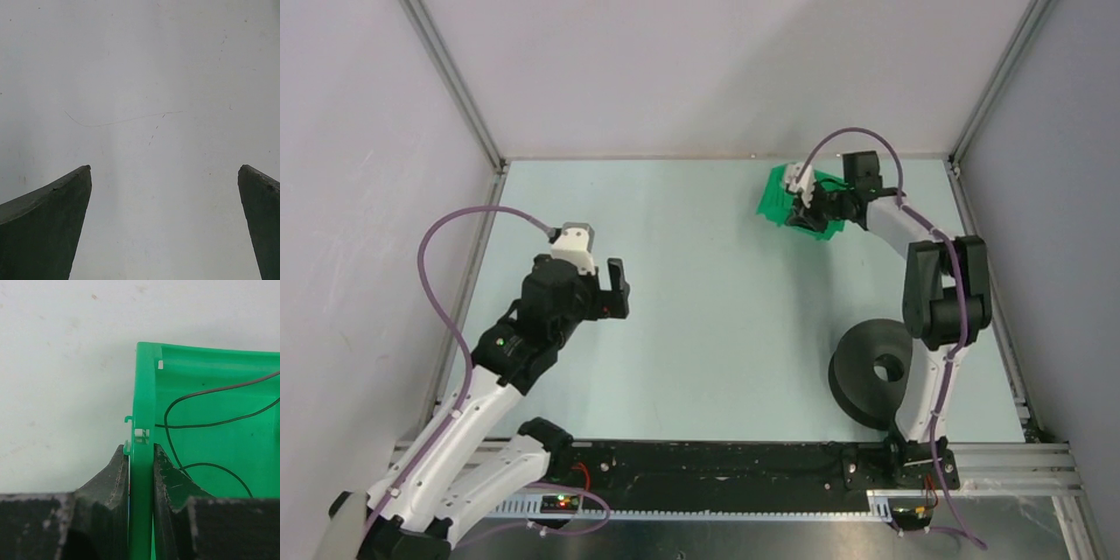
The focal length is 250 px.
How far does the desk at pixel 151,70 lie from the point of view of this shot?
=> The picture puts the desk at pixel 151,70 at a depth of 378 mm.
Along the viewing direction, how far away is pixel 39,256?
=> Measured from the camera, pixel 39,256 is 93 mm away.
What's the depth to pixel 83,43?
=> The camera depth at pixel 83,43 is 389 mm.
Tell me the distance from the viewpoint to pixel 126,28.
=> Along the camera's viewing axis, pixel 126,28 is 394 mm out.
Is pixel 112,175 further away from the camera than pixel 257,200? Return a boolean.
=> True
